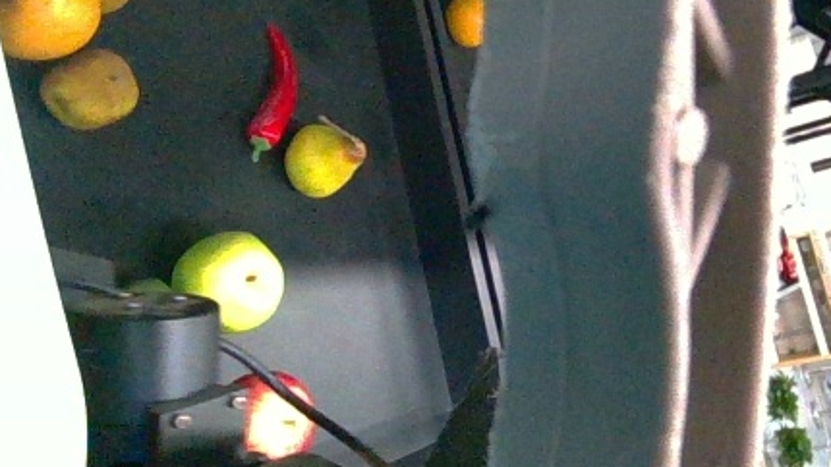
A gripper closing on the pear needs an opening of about 3 inches.
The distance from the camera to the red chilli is 29 inches.
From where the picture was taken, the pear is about 29 inches away.
